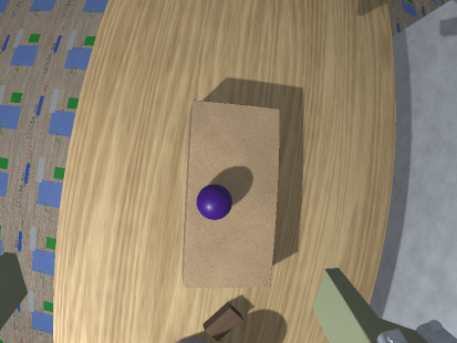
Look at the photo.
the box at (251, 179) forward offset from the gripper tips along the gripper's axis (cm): 25.3
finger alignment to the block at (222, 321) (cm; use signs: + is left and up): [-4.4, -23.6]
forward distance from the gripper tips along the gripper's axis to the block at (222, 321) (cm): 22.2
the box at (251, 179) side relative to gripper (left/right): right
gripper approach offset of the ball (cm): 20.4
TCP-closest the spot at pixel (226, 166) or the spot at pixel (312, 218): spot at pixel (226, 166)
